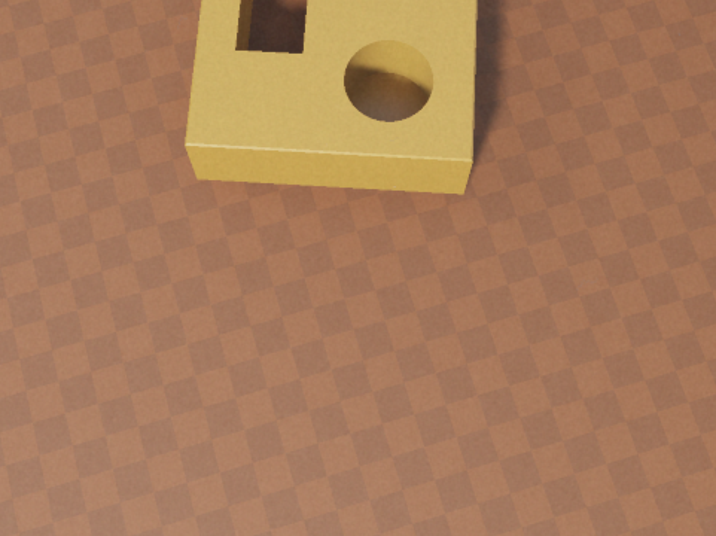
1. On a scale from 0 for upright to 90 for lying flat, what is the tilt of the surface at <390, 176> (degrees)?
0 deg.
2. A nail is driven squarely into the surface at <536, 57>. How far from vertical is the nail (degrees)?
0 deg.
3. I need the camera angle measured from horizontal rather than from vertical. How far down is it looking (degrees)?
74 deg.
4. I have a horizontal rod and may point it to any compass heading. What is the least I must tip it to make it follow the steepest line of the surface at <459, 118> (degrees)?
0 deg.
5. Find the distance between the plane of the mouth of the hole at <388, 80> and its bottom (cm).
2.0 centimeters.
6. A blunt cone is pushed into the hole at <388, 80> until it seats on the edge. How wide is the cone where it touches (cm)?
2.4 centimeters.
